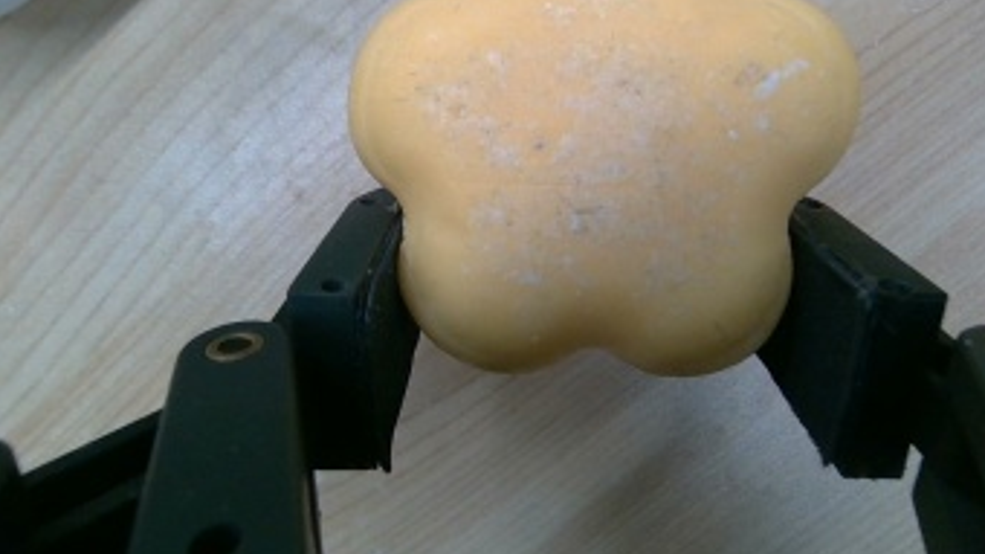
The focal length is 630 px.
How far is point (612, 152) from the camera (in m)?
0.07
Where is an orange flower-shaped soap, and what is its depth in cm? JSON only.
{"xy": [606, 100], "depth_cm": 7.1}
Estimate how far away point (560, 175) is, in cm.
7.2
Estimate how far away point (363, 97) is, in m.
0.08
